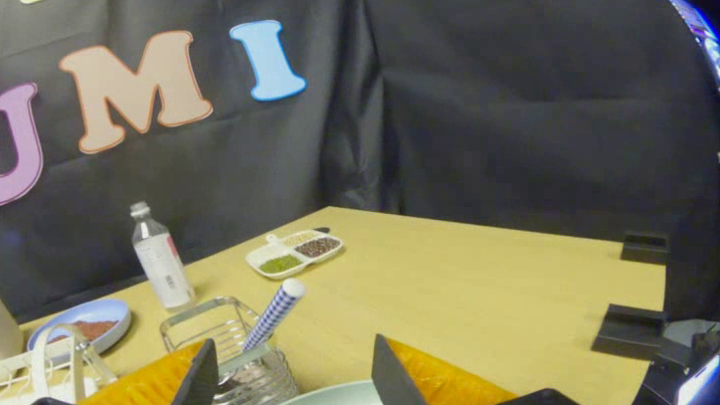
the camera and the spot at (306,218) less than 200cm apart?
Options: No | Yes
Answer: Yes
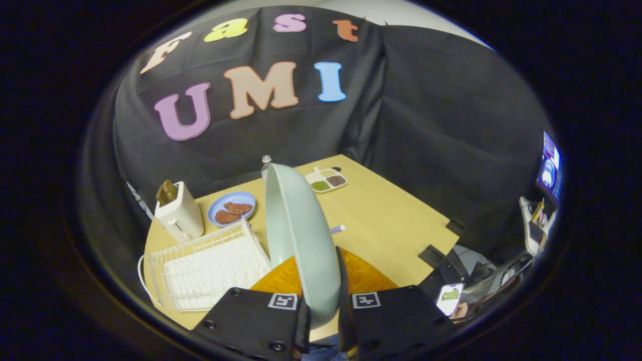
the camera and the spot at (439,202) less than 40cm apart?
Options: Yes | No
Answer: No
